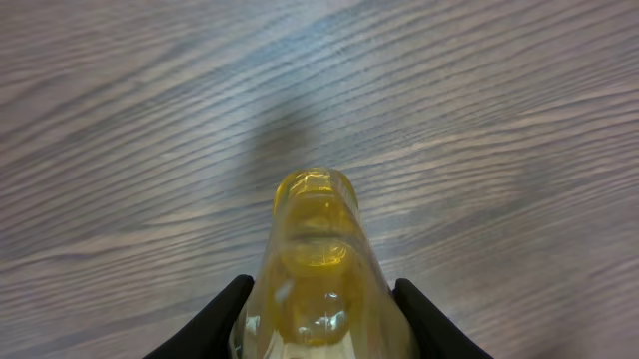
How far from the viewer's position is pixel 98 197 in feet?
0.801

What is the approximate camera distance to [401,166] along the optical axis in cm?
26.4

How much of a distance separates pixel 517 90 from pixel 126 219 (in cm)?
32.8

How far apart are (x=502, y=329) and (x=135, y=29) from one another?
399 millimetres

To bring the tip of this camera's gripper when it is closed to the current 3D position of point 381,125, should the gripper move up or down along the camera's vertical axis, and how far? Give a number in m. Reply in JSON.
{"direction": "up", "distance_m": 0.077}

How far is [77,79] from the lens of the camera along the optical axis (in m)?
0.227

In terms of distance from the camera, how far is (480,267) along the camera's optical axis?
0.290 metres

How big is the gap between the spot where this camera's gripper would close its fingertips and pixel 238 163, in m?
0.174

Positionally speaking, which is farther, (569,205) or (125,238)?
(569,205)

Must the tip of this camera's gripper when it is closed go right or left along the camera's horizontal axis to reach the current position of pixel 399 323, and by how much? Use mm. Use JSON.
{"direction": "right", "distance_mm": 19}

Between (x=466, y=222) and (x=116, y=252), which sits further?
(x=466, y=222)

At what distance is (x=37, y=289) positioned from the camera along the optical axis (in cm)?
25.2

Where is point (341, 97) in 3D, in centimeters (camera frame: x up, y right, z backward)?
(6.4, 1.6, -24.9)

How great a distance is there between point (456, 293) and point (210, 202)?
230 millimetres

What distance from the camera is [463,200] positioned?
0.276 meters

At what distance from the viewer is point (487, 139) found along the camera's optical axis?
0.268m

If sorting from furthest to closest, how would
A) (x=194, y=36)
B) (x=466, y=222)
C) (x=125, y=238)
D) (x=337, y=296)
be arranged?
1. (x=466, y=222)
2. (x=125, y=238)
3. (x=194, y=36)
4. (x=337, y=296)

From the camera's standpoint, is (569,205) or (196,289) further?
(569,205)

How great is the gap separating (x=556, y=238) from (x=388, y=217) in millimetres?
160

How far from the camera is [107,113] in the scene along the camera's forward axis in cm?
23.4

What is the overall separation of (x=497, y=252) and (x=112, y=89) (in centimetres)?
34.0

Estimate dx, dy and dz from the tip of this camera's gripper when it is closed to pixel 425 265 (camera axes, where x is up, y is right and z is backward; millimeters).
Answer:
(-42, 93, -189)

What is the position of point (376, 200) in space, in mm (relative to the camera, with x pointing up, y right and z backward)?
(-17, 46, -268)

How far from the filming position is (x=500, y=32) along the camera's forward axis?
25.2 cm

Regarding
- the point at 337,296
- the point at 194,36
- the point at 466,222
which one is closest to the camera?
the point at 337,296

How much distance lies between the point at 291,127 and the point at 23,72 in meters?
0.189

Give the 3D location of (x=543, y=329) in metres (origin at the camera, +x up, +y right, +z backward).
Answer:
(-0.144, 0.215, -0.310)
